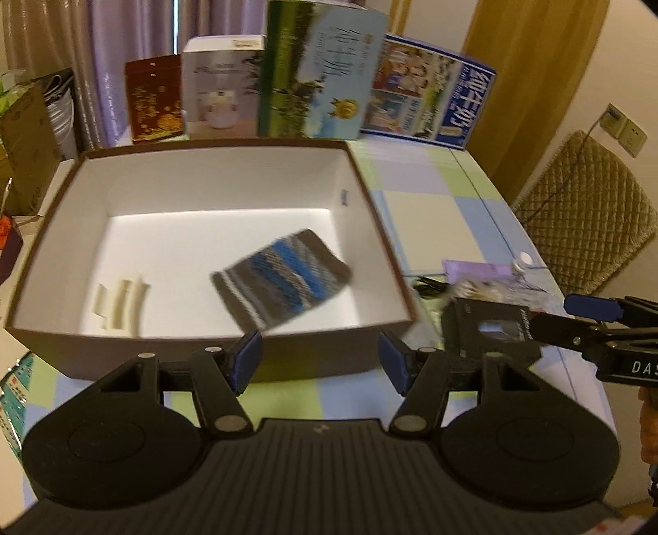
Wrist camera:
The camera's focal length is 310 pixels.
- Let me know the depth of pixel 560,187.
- 0.727 metres
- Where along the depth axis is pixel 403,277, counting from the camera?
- 0.241 metres
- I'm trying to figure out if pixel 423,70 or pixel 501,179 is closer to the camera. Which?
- Pixel 423,70
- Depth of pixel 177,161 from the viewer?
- 0.328 metres
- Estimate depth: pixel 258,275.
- 0.332 metres
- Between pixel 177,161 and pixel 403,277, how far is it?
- 0.288 metres
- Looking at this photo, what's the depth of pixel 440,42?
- 0.616 metres
